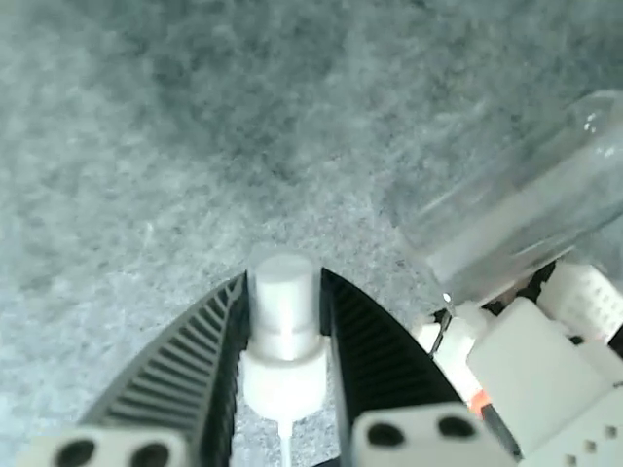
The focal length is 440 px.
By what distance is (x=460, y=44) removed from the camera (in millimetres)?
156

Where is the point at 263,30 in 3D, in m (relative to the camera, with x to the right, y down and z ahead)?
(-0.014, -0.064, 0.134)

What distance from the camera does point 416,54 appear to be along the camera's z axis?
0.502 ft

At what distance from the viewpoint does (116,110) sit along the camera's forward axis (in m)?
0.135

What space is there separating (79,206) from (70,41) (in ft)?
0.172

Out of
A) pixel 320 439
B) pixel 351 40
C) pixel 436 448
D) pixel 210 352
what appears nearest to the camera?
pixel 436 448

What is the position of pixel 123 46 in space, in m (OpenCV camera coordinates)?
(-0.053, -0.055, 0.126)

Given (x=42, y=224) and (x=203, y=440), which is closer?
(x=203, y=440)

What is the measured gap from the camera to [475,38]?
0.156m

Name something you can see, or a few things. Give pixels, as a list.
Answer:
- clear uncapped plastic bottle (515,215)

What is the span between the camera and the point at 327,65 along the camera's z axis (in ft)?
0.479

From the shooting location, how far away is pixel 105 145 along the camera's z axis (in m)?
0.140

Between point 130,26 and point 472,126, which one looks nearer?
point 130,26

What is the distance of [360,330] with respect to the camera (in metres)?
0.108

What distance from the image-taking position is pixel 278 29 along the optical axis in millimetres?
135

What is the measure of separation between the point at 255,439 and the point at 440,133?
19.8cm

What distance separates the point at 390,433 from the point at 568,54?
0.166m

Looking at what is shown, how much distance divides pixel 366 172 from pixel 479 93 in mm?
52
